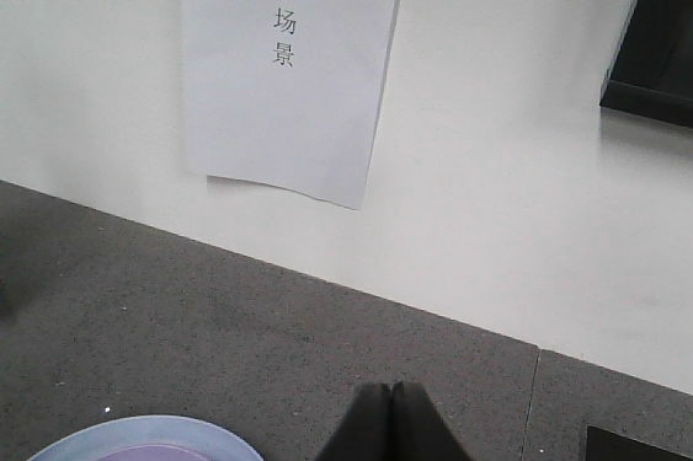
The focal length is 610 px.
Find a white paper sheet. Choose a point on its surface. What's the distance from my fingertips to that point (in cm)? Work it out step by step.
Where the fingertips would meet: pixel (394, 428), depth ≈ 12.0 cm
White paper sheet: pixel (286, 74), depth ≈ 63.4 cm
Ahead = object depth - fingertip depth = 63.4 - 12.0 = 51.4 cm
Right of the fingertips ≈ -11.1 cm
Down from the fingertips ≈ -24.0 cm
Total distance = √(ahead² + right² + down²) = √(51.4² + (-11.1)² + (-24.0)²) = 57.8 cm
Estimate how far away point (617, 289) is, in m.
0.662
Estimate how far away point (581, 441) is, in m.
0.622
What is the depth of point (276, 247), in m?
0.774
